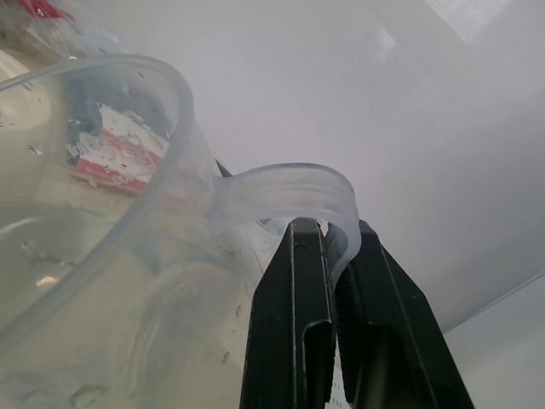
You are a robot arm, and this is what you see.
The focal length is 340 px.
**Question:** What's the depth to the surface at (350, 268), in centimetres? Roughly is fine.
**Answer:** Looks like 7 centimetres.

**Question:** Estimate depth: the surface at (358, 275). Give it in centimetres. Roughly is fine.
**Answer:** Around 7 centimetres.

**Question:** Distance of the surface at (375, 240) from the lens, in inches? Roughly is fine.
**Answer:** Its depth is about 3 inches.

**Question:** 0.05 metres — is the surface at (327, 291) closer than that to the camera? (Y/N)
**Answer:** N

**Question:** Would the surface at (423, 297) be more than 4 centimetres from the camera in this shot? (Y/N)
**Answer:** Y

